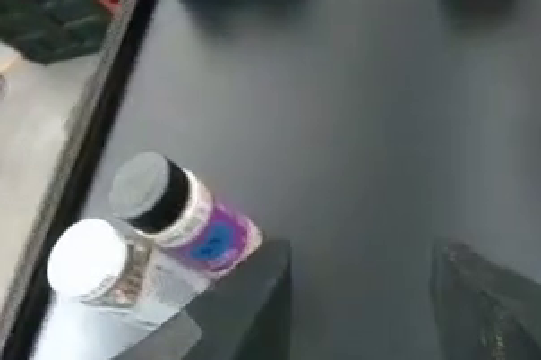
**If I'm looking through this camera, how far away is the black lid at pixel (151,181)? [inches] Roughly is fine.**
13

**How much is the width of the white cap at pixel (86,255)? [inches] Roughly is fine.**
2

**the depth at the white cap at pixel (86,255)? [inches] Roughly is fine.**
13

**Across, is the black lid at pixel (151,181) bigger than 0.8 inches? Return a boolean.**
True

